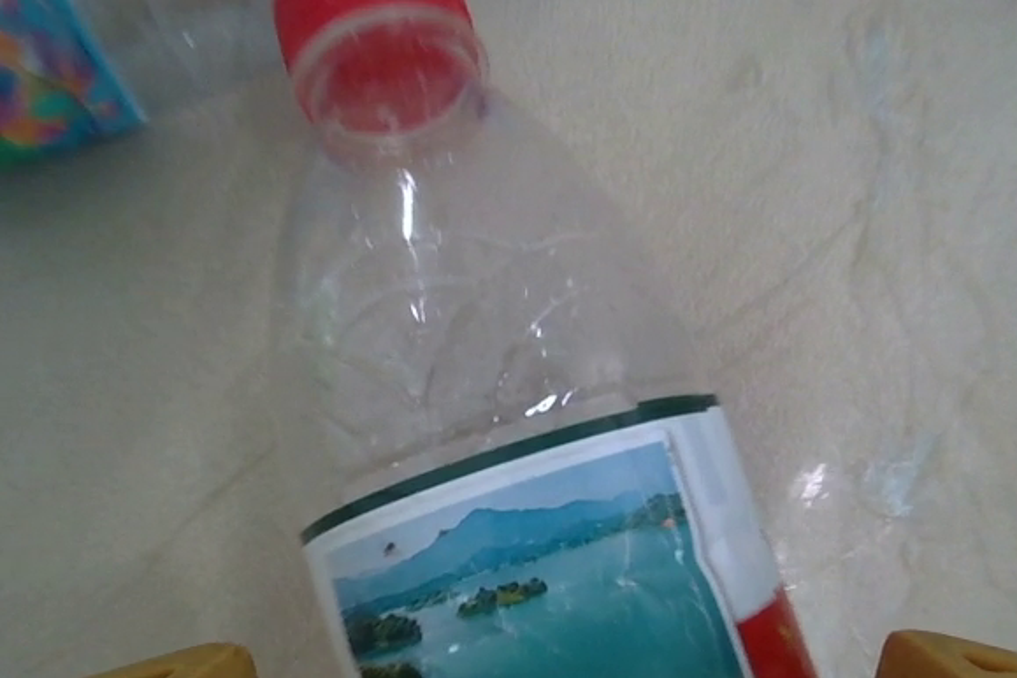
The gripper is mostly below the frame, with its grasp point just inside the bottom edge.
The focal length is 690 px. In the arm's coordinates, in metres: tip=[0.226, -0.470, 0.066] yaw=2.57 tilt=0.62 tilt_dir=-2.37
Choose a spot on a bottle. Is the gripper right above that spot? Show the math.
Bottle: at (564, 633)
Where the gripper would land: (560, 667)
Gap right in the image ≈ -0.004 m
Gap up in the image ≈ 0.008 m
Image right, in the arm's axes = (cos(yaw), sin(yaw)) = (cos(2.57), sin(2.57)) = (-0.841, 0.541)
Image up, in the arm's axes = (-sin(yaw), cos(yaw)) = (-0.541, -0.841)
Move = gap right × image right + gap up × image up = -0.004 × (-0.841, 0.541) + 0.008 × (-0.541, -0.841) = (-0.001, -0.009) m
New position = tip + move = (0.226, -0.470) + (-0.001, -0.009) = (0.225, -0.479) m
Length of the move = √((-0.001)² + (-0.009)²) = 0.009 m
Lined up (within 0.02 m)? 0.009 < 0.02, so yes
